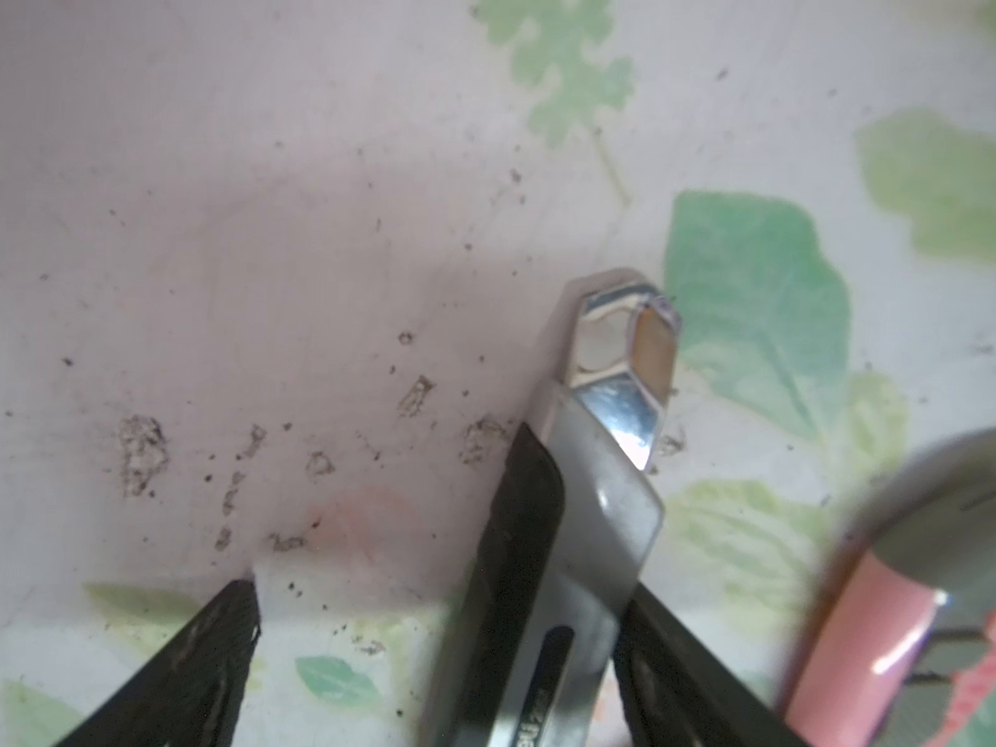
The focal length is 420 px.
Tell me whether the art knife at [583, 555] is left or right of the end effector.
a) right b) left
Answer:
a
